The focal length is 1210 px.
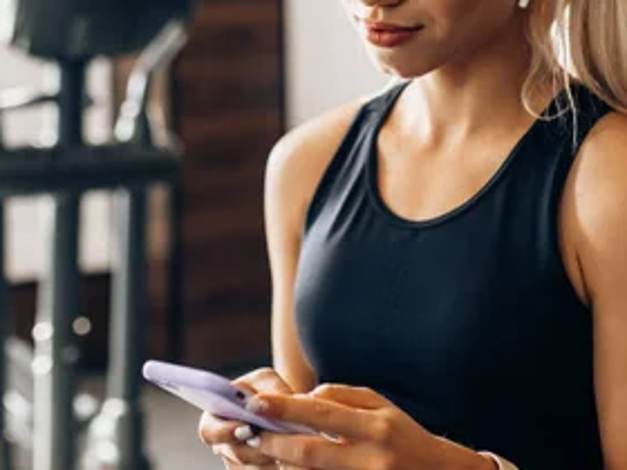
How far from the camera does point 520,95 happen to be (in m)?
1.02

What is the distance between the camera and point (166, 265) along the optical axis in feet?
13.7

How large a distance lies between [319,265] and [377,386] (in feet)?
0.38

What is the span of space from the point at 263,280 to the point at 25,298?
84 centimetres

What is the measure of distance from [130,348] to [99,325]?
1775mm

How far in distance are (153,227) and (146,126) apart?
66.4 inches

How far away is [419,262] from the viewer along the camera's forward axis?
99 centimetres

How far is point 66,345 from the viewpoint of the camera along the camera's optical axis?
2368 mm

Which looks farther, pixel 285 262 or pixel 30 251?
pixel 30 251

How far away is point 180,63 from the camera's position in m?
4.05

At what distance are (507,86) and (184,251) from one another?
3.22m

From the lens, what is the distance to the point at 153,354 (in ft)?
14.0

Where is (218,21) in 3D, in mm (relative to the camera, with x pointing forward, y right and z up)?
(4153, -329, 740)

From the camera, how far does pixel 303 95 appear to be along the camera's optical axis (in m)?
4.55

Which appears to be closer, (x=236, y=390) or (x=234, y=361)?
(x=236, y=390)

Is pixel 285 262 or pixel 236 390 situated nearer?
pixel 236 390

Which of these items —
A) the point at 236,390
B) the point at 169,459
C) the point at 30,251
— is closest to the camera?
the point at 236,390

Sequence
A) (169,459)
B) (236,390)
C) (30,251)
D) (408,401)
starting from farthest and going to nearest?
(30,251)
(169,459)
(408,401)
(236,390)

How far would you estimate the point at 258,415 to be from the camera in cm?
82

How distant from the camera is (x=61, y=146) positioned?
2325 mm

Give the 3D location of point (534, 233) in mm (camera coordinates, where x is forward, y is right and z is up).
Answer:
(939, 171, 1)

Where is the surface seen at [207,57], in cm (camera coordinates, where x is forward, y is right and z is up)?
(413, -37, 61)

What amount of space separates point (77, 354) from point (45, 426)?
15 cm
